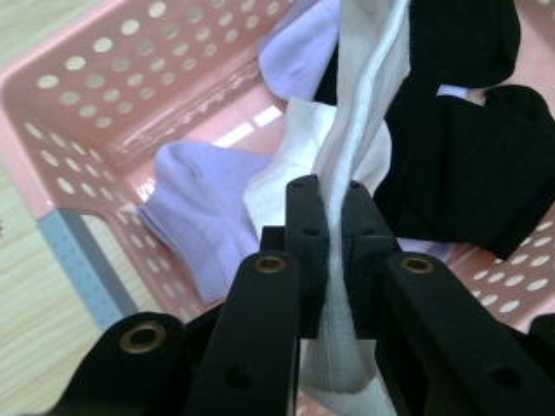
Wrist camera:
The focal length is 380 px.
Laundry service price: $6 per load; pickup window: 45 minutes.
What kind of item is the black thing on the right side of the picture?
A black sock
How far is the surface at [472, 170] from where the picture was taken? Use centimetres. Number only.
19.6
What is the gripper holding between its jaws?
A light grey or white sock
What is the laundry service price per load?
$6
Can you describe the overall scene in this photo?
A black gripper holds a pale sock above a pink plastic basket with round holes. Lavender, white and black socks lie in the basket, which has a blue-grey handle. The basket rests on a light wood-look surface.
Of the pink perforated basket at [42, 111] and the surface at [241, 177], which lies nearer to the camera?
pink perforated basket at [42, 111]
In this picture, how far from the camera is the surface at [365, 181]? Use centimetres. Number only.
20.4
